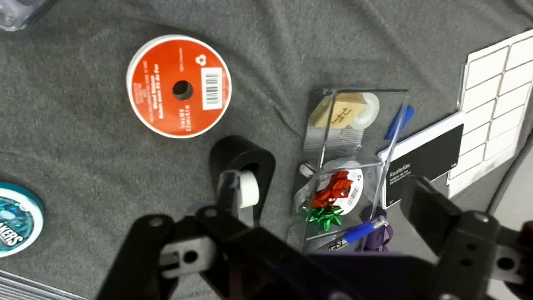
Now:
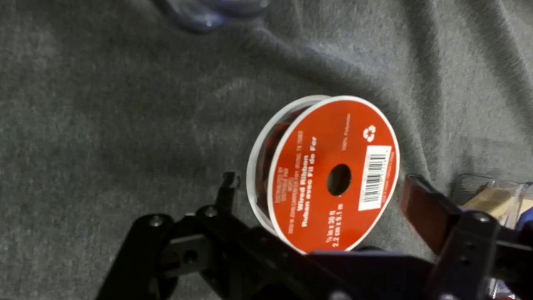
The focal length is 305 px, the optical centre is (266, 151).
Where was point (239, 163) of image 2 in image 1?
[119, 81]
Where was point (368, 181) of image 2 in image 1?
[207, 90]
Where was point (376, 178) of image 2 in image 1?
[214, 89]
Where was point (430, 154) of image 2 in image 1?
[281, 71]
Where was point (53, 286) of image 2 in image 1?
[20, 149]
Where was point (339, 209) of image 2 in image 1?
[186, 108]
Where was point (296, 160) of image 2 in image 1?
[145, 78]
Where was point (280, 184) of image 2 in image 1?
[137, 93]
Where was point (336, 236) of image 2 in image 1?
[188, 124]
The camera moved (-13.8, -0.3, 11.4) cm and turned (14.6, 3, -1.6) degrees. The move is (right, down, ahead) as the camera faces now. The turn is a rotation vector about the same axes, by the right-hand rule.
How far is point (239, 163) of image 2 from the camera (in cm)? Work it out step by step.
In image 1: (119, 81)
Lens distortion: small
With the camera's turn undone = (119, 81) rotated by (-14.6, -3, 1.6) degrees = (104, 155)
Parallax in x = 104 - 239 = -135 px
Pixels from centre = 104 - 266 = -162 px
Depth = (focal length * move right - pixels from centre * move ahead) / parallax = (305 * (-13.8) - (-162) * 11.4) / (-135) = (-4209 - (-1846.8)) / (-135) = -2362.2 / (-135) = 17.5 cm
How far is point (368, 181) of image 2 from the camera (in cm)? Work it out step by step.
In image 1: (207, 90)
Lens distortion: small
With the camera's turn undone = (207, 90) rotated by (-14.6, -3, 1.6) degrees = (192, 166)
Parallax in x = 192 - 368 = -176 px
Pixels from centre = 192 - 266 = -74 px
Depth = (focal length * move right - pixels from centre * move ahead) / parallax = (305 * (-13.8) - (-74) * 11.4) / (-176) = (-4209 - (-843.6)) / (-176) = -3365.4 / (-176) = 19.1 cm
